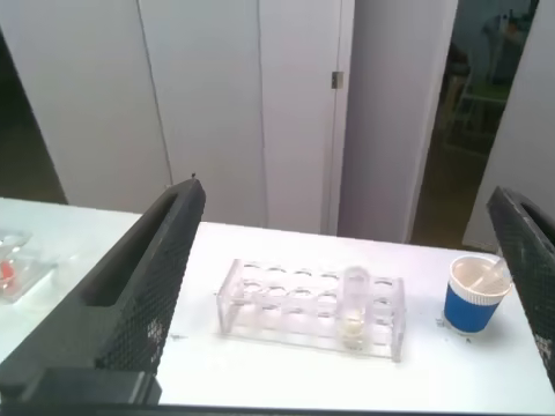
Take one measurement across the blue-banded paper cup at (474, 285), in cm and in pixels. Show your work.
Real span ≈ 10.5 cm
Opposite edges: (449, 323), (492, 260)
Apparent span = √((492 - 449)² + (323 - 260)²) = 76 px
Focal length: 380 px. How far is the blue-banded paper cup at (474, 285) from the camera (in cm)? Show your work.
Distance = focal length · real span / apparent span = 380 · 10.5 / 76 = 52.5 cm
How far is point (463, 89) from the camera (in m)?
2.838
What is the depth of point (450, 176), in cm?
238.9
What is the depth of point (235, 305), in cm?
52.5
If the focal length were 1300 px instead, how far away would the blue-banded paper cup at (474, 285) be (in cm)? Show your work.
Distance = focal length · real span / apparent span = 1300 · 10.5 / 76 = 179.6 cm
